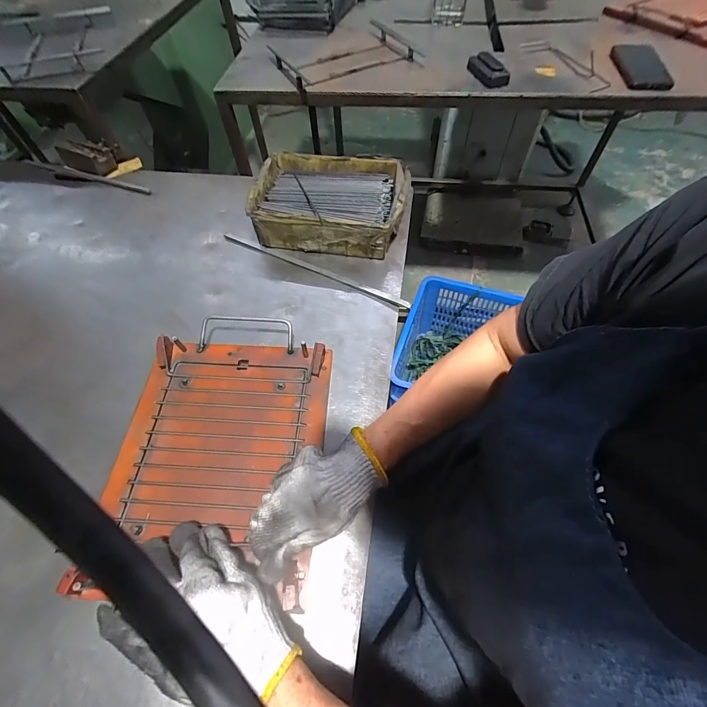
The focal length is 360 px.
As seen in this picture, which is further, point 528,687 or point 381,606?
point 381,606

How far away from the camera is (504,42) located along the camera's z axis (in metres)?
0.798

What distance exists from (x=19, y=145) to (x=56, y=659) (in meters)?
2.503

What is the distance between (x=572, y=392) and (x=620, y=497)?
70mm

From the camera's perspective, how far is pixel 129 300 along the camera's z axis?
0.592m

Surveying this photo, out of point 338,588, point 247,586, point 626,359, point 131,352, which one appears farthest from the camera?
point 131,352

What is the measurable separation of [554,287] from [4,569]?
613 millimetres

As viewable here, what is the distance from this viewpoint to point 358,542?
0.401 metres

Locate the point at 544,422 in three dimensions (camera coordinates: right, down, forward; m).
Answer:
(0.139, 0.050, 0.260)

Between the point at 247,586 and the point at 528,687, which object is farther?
the point at 247,586

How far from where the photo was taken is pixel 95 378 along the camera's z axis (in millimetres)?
514

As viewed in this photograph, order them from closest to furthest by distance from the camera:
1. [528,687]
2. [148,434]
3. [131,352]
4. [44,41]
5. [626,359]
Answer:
[626,359]
[528,687]
[148,434]
[131,352]
[44,41]

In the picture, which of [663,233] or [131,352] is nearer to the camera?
[663,233]

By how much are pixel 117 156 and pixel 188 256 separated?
40.1 cm

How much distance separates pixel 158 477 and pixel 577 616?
1.377 feet

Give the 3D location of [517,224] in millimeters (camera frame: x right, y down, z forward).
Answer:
(743, -586, 1626)

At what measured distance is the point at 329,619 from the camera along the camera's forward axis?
1.195ft

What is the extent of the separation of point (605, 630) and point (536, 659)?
0.192 feet

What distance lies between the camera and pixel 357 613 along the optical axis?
1.212 ft

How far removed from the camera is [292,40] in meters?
0.892

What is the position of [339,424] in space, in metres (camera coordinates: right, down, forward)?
(-0.018, 0.093, 0.467)

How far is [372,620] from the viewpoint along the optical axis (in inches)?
20.74

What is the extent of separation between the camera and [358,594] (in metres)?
0.377
